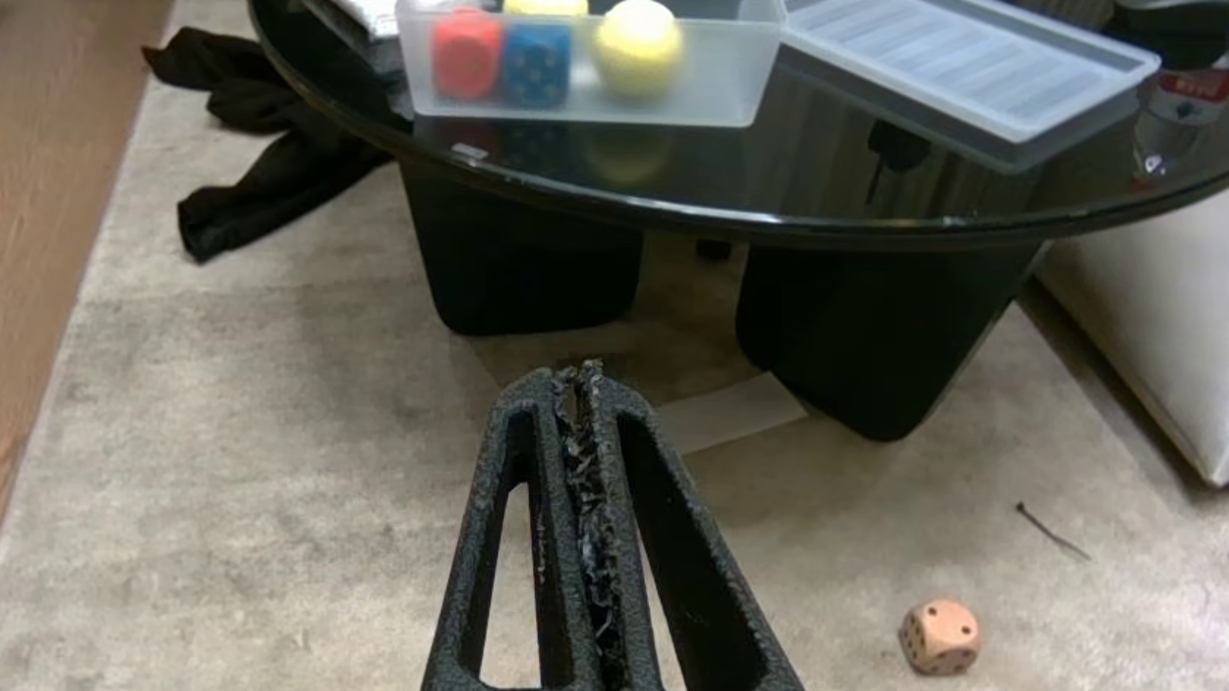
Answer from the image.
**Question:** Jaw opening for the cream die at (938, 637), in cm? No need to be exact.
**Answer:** 6 centimeters.

